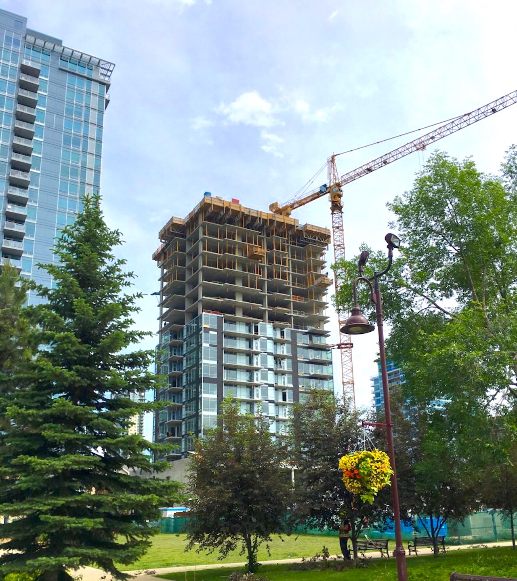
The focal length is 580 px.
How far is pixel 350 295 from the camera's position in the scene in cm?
3108

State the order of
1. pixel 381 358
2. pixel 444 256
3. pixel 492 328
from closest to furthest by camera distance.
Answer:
pixel 381 358, pixel 492 328, pixel 444 256

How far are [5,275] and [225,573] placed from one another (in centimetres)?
1636

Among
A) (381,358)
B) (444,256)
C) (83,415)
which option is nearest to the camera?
(381,358)

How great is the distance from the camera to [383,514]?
28.1 m

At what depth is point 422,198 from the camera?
1126 inches

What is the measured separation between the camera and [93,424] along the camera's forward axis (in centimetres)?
1844

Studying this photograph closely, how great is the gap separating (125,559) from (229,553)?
22779 mm

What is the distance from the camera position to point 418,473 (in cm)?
2761

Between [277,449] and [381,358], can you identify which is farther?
[277,449]

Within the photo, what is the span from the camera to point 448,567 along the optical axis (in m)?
22.1

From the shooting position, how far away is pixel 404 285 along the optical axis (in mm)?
28234

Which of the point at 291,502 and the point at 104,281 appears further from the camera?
the point at 291,502

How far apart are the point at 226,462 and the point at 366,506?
6.98m

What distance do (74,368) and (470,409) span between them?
1489 cm

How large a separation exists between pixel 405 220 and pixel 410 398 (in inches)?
359

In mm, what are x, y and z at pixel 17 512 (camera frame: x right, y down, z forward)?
(-7059, 6492, 16891)

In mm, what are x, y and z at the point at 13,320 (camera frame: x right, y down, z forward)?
(-10208, 1237, 24062)

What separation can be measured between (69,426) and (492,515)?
3343 centimetres

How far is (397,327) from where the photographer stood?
96.0ft

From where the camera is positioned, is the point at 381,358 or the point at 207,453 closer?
the point at 381,358

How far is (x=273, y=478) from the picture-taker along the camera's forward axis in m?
25.0

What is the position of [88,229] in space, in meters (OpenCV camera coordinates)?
(-6.43, -2.30, 21.86)
